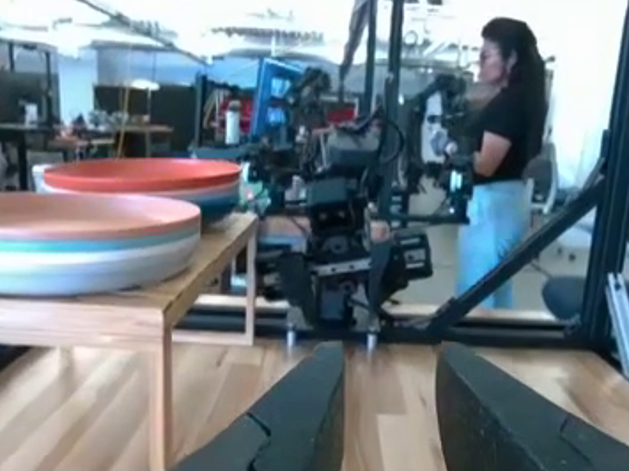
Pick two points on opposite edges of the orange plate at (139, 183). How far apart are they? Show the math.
Real size ≈ 17.6 cm
Edge pixels: (45, 175), (238, 175)
Size in pixels = 238 − 45 = 193 px
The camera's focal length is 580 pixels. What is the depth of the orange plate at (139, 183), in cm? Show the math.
Distance = focal length × real size ÷ size in pixels = 580 × 17.6 ÷ 193 = 52.9 cm
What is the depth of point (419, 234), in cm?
60.1
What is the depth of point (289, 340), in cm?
77.3
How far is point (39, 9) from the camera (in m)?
4.344
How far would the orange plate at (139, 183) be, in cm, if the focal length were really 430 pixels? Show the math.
Distance = focal length × real size ÷ size in pixels = 430 × 17.6 ÷ 193 = 39.2 cm
